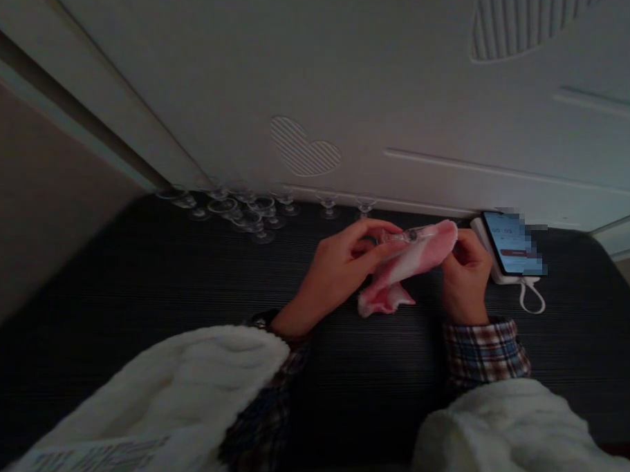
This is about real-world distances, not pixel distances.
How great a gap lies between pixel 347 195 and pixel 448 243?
179 millimetres

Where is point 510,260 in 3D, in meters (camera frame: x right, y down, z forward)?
(0.266, 0.046, 0.238)

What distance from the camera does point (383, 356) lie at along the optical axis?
264 millimetres

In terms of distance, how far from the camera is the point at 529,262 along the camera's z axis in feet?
0.752

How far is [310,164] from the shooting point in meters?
0.308

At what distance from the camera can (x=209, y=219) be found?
38.5cm

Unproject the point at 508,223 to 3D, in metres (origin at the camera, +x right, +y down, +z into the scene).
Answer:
(0.298, -0.028, 0.273)

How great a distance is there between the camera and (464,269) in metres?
0.180

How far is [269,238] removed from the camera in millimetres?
349

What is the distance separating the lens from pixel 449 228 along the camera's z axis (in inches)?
7.27

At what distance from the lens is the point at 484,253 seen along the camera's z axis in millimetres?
180

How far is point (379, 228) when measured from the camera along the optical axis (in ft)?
0.679

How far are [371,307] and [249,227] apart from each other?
7.85 inches

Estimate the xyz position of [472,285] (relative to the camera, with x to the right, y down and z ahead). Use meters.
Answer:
(0.149, 0.066, 0.178)

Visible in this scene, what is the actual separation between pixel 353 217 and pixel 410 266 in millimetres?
179

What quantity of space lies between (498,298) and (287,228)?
342mm

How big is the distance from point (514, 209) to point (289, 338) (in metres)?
0.382
